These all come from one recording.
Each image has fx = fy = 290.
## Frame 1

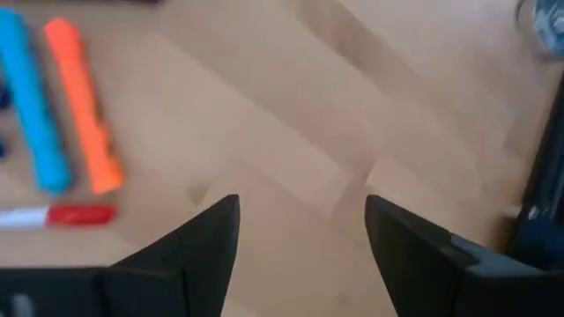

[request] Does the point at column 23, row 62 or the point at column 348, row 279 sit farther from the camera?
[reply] the point at column 348, row 279
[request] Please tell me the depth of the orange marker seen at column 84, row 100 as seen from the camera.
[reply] 0.194 metres
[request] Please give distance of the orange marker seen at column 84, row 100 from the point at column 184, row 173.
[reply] 0.084 metres
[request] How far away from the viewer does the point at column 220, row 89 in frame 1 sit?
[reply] 0.239 metres
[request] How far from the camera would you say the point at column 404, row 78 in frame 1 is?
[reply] 0.299 metres
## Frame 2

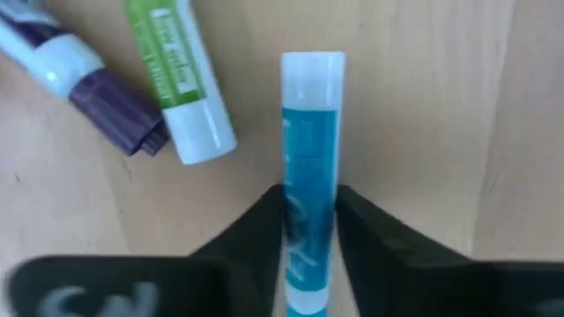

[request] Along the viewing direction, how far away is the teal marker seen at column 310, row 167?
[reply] 0.087 metres
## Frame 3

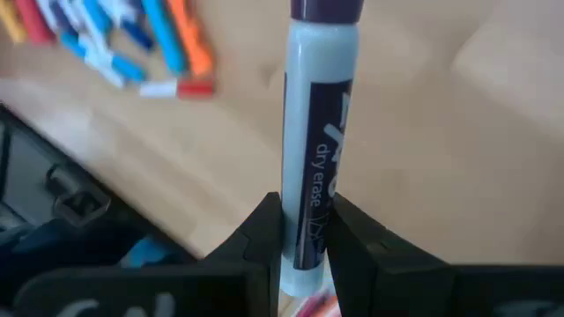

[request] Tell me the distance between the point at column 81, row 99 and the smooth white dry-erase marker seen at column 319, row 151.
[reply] 0.370 metres
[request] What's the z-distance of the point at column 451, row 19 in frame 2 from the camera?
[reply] 0.078 metres
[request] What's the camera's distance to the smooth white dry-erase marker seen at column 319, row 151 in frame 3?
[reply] 0.073 metres
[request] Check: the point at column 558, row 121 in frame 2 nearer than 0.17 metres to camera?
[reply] yes
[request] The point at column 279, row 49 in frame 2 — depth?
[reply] 0.081 metres
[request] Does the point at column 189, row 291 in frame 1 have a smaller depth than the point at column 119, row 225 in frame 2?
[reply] yes
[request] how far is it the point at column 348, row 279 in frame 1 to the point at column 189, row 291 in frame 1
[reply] 0.228 metres
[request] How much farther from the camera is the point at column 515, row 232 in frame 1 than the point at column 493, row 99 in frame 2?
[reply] 0.219 metres
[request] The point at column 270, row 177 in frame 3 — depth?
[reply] 0.290 metres
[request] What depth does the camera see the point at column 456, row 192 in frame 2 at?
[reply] 0.096 metres
